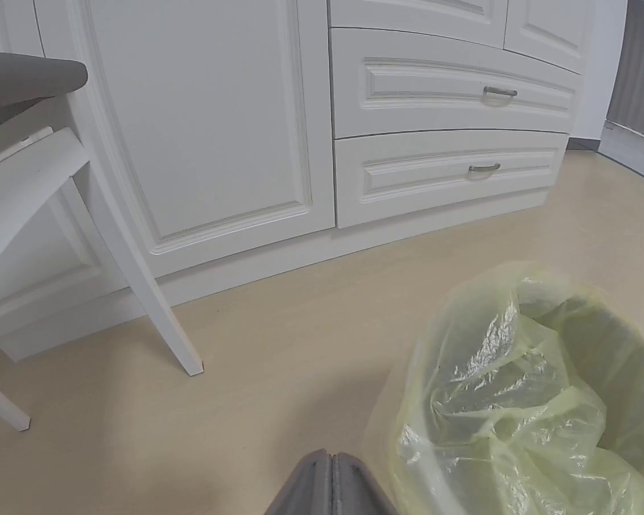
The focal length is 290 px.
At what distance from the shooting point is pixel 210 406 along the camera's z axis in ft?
1.281

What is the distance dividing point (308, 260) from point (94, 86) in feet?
1.635

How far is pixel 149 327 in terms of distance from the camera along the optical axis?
0.531m

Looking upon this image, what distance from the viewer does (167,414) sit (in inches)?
14.88

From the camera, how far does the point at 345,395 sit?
1.300 ft

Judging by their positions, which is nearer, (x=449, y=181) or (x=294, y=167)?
(x=294, y=167)

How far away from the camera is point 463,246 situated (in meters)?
0.692

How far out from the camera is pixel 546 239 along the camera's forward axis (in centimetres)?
71.4

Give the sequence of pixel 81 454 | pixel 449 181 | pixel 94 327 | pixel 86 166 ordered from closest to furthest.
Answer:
pixel 86 166
pixel 81 454
pixel 94 327
pixel 449 181

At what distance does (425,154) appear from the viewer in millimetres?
597

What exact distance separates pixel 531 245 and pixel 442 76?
0.489 meters

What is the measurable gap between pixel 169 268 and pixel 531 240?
88.0 centimetres

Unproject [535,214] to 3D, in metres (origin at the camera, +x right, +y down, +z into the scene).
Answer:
(0.688, -0.161, 0.833)

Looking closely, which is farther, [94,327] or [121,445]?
[94,327]

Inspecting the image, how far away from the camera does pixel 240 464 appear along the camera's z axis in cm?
31.8

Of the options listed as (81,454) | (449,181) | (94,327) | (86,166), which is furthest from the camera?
(449,181)

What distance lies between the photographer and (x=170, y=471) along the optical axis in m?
0.306

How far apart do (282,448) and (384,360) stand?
208 millimetres

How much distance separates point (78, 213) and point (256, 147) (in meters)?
0.307

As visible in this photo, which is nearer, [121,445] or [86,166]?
[86,166]

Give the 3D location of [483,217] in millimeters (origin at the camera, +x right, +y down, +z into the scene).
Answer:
(467, -126, 796)

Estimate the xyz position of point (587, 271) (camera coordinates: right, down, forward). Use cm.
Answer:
(67.7, 1.1, 59.4)

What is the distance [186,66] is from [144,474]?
56.7 centimetres
